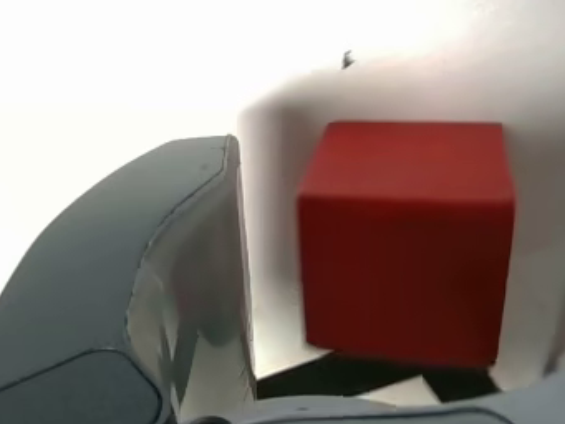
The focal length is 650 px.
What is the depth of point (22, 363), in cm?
7.5
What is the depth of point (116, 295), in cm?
8.3
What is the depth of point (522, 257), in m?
0.162
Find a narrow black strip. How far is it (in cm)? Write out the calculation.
Location: (333, 375)
Opposite edges: (265, 377), (419, 371)
Size in pixels = sqrt((419 - 265)**2 + (377 - 371)**2) = 154 px
Physical size ~ 4.8 cm
Distance from the camera = focal length * physical size / size in pixels = 650 * 4.8 / 154 = 20.3 cm
